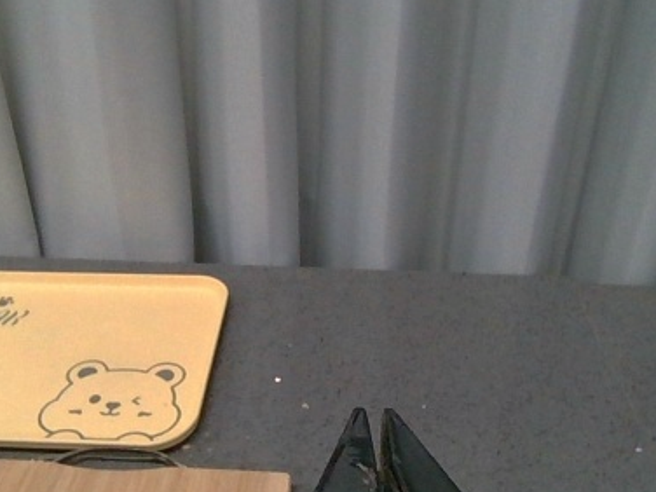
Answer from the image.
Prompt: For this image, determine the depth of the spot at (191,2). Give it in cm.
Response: 62.4 centimeters

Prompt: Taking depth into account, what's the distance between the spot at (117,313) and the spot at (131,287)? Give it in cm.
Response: 4.5 centimeters

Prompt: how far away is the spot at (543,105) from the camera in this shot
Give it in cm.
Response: 63.6 centimeters

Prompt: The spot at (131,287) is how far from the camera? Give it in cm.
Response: 67.2 centimeters

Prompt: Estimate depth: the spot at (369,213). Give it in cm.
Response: 70.2 centimeters

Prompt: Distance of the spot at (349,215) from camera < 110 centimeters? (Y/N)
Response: Y

